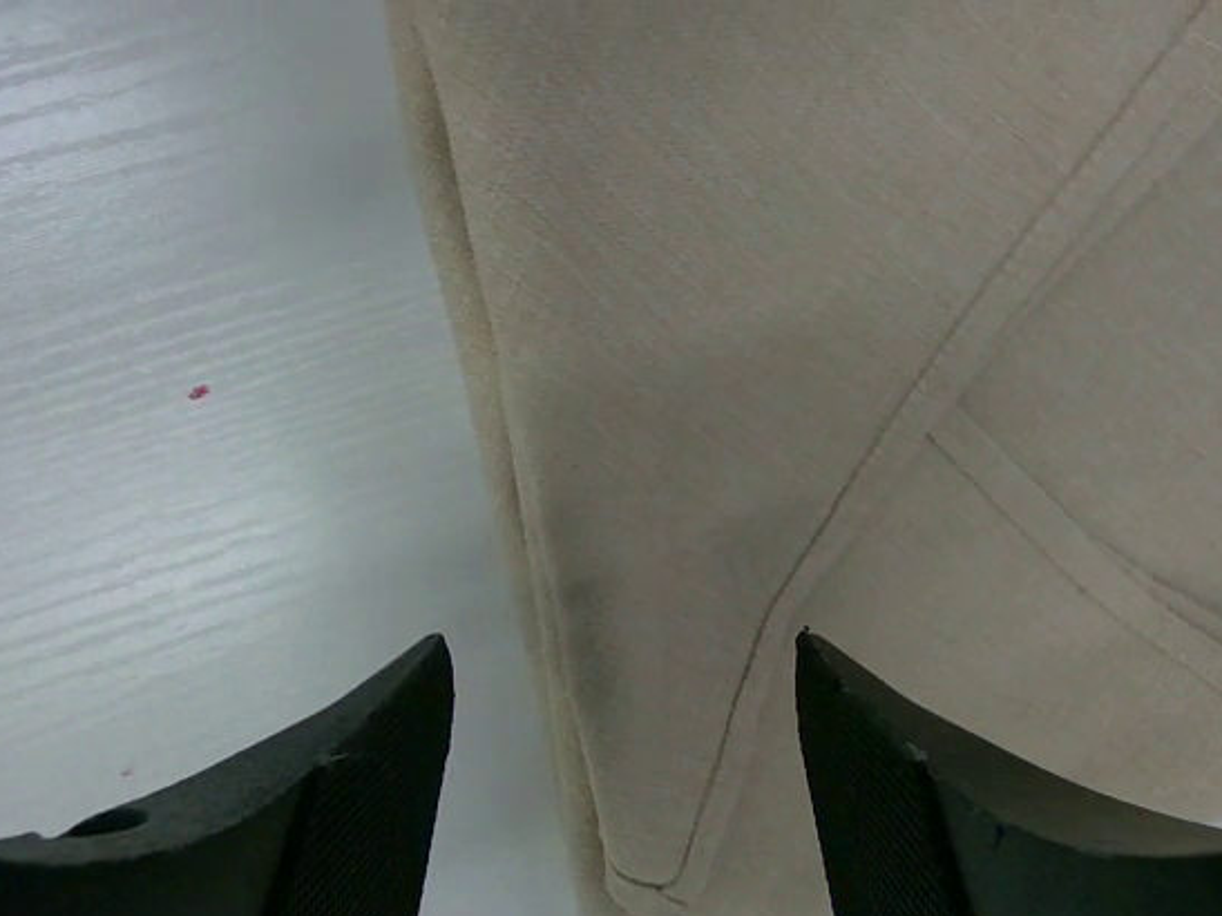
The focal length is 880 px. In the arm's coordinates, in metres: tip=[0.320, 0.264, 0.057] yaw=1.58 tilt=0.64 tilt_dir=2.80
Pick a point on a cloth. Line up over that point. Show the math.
Cloth: pixel (910, 329)
Spot straight below the gripper: (569, 582)
Error right in the image: about 0.076 m
Error up in the image: about 0.053 m
Image right, in the arm's axes = (cos(yaw), sin(yaw)) = (cos(1.58), sin(1.58)) = (-0.009, 1.000)
Image up, in the arm's axes = (-sin(yaw), cos(yaw)) = (-1.000, -0.009)
Move = error right * image right + error up * image up = 0.076 * (-0.009, 1.000) + 0.053 * (-1.000, -0.009) = (-0.054, 0.076) m
Target = tip + move = (0.320, 0.264) + (-0.054, 0.076) = (0.266, 0.340) m
Distance to move = sqrt((-0.054)^2 + 0.076^2) = 0.093 m
Lined up to begin with (within 0.02 m)? 0.093 >= 0.02, so no
